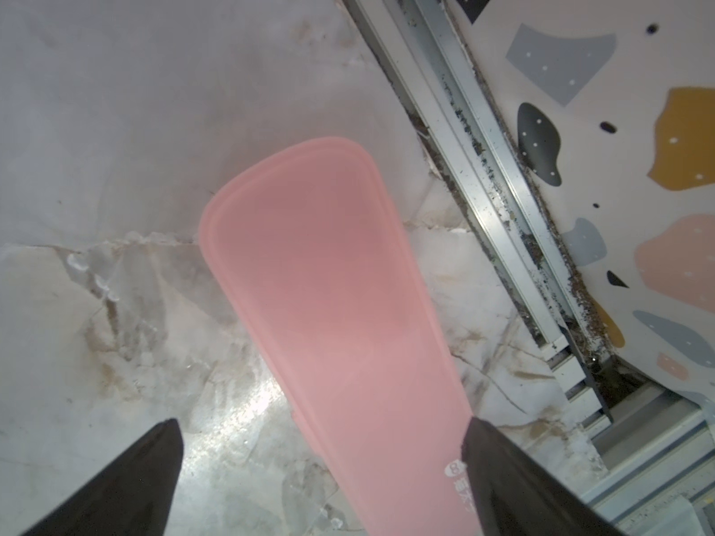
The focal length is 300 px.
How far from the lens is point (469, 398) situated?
175 millimetres

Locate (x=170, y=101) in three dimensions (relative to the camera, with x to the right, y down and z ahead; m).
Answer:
(-0.072, -0.059, 0.107)

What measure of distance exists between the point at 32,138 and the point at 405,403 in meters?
0.18

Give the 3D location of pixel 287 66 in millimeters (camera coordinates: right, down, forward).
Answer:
(-28, -73, 114)

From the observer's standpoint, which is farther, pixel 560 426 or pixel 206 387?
pixel 560 426

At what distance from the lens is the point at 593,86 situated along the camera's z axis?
139 millimetres

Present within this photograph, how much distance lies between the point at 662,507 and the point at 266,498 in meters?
0.28

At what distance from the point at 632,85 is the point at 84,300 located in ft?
0.78

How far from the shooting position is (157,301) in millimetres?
125

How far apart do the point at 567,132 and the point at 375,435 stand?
0.552ft

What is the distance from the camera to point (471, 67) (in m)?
0.17

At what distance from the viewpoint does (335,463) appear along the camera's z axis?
0.15 meters

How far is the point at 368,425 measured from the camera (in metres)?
0.14

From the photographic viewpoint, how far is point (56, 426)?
0.13 m

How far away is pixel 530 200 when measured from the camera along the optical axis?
0.680 ft

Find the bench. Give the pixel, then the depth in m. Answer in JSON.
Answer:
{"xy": [41, 185], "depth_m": 0.104}

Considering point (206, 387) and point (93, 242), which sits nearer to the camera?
point (93, 242)

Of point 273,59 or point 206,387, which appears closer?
point 273,59
